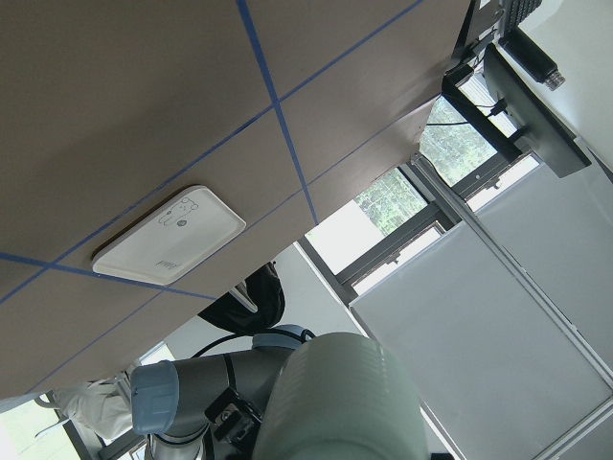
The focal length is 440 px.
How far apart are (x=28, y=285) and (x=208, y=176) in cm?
30.2

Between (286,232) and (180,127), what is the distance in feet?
2.356

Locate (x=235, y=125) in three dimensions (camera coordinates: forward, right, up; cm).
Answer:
(62.7, -10.1, 15.1)

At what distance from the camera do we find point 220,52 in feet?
1.596

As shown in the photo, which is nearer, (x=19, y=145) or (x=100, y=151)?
(x=19, y=145)

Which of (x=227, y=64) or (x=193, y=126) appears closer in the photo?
(x=227, y=64)

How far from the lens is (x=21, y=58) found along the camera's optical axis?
35.1cm

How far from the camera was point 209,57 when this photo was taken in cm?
48.3

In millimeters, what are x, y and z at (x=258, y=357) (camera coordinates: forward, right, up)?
(541, -59, -153)

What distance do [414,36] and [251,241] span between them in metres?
0.600

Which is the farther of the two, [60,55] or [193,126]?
[193,126]

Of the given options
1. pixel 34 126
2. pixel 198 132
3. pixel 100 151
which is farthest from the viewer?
pixel 198 132

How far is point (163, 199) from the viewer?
67.5 centimetres

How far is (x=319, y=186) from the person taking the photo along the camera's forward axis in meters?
1.090

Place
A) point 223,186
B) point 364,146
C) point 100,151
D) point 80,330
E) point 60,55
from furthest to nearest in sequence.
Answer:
point 364,146, point 80,330, point 223,186, point 100,151, point 60,55

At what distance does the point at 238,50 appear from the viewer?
50.1 centimetres

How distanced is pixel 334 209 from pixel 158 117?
0.898 meters

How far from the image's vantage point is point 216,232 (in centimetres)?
91.4

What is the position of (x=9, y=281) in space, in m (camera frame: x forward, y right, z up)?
(0.602, -0.404, -0.067)

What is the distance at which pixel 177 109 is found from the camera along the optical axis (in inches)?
20.53

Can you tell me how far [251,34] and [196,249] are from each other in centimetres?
53.1

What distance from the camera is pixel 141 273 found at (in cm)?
85.1

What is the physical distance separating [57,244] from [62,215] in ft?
0.230
